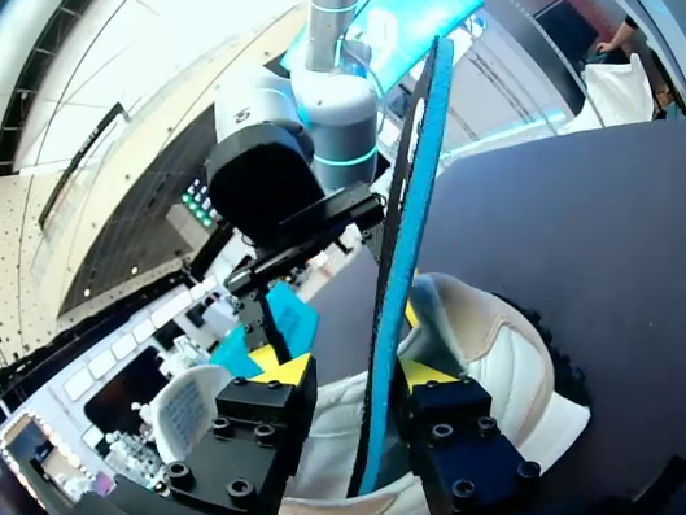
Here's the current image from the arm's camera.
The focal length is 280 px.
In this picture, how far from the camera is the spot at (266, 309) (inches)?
The distance from the camera to the spot at (266, 309) is 7.7 in.

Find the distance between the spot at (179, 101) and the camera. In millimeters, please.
The spot at (179, 101) is at a depth of 4252 mm.

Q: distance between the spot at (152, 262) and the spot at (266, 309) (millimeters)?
The spot at (152, 262) and the spot at (266, 309) are 8032 mm apart.

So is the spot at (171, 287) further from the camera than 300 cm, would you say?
yes

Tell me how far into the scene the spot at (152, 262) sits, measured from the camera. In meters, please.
The spot at (152, 262) sits 6.287 m from the camera.

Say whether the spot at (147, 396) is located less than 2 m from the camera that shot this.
no

